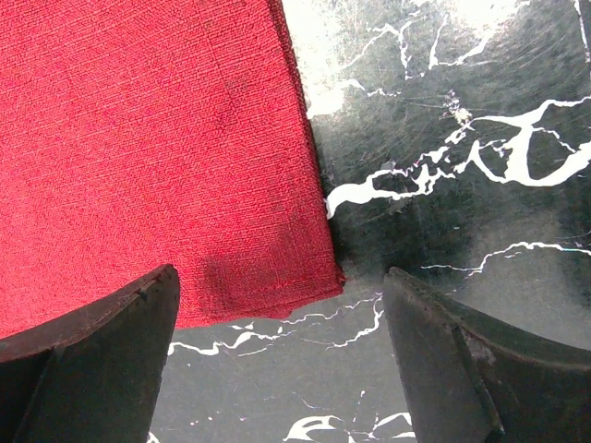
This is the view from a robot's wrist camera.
> Along the viewing direction, how far away is the point at (129, 416)?
About 100 mm.
> The point at (345, 413) — depth?
About 179 mm.
> If you stretched a string from the point at (129, 416) straight to the point at (345, 413), how long would it be?
About 109 mm.
> Depth estimate for the point at (540, 75), please.
About 120 mm.
